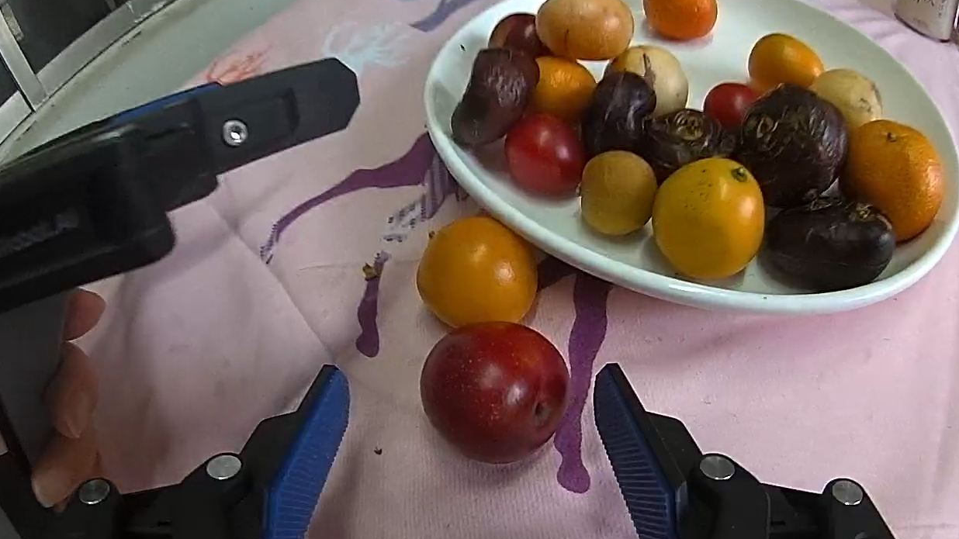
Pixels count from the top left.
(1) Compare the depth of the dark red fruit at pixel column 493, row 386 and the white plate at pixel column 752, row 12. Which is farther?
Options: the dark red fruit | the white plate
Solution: the white plate
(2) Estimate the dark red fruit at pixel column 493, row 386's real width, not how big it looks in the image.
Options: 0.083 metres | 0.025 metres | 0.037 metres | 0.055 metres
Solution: 0.037 metres
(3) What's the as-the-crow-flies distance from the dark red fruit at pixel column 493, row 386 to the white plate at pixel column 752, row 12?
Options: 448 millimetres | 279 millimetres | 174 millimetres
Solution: 279 millimetres
